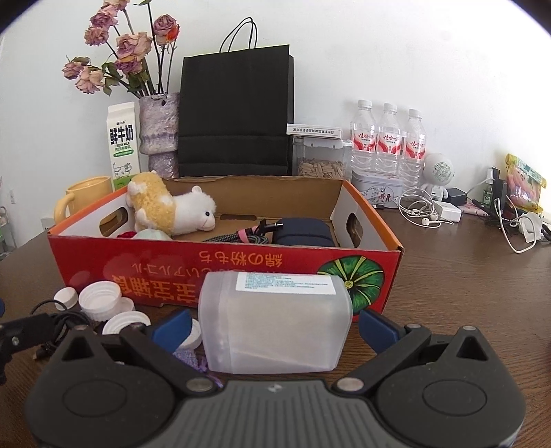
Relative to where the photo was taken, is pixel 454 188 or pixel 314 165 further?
pixel 454 188

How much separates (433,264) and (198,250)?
0.290 metres

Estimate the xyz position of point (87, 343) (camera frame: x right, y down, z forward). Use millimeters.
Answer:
(-65, 32, 66)

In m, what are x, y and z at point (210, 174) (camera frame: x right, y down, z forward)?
(-0.148, -0.167, 0.549)

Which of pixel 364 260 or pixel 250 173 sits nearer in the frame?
pixel 364 260

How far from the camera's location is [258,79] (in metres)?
0.441

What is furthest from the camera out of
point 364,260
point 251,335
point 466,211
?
point 466,211

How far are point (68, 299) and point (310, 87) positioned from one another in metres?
0.622

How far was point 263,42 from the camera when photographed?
1.578 ft

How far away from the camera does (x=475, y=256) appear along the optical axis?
318 millimetres

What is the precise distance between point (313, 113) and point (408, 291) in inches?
19.11

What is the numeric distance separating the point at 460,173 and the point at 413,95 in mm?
242

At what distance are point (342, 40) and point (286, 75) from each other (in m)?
0.215

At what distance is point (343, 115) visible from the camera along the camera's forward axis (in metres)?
0.541

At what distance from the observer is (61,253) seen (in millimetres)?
190

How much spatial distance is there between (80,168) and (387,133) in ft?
3.308

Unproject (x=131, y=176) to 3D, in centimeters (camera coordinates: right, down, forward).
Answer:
(-35.1, -17.5, 53.5)

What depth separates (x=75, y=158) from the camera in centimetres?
70.0

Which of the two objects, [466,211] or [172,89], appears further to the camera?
[172,89]

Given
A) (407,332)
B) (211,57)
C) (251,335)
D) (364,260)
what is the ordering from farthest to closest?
(211,57) > (364,260) > (251,335) > (407,332)

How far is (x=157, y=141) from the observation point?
51.9cm

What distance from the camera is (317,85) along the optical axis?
51.8 cm

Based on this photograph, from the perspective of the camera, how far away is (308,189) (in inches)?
14.88
